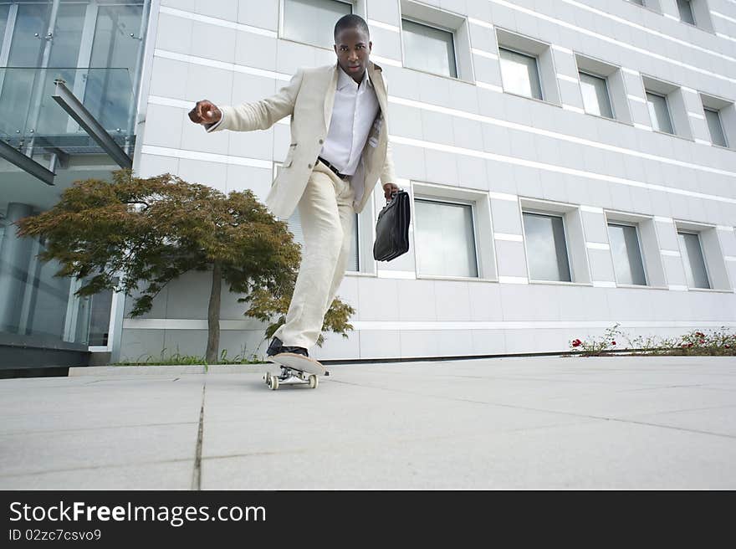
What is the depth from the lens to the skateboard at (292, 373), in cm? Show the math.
Edges: (262, 377), (329, 373)
True size parallel to the image plane ≈ 34.4 cm
Apparent size = sqrt((329 - 262)^2 + (377 - 373)^2) = 67 px
Focal length ≈ 400 px
Distance from the camera = focal length * true size / apparent size = 400 * 34.4 / 67 = 205.4 cm
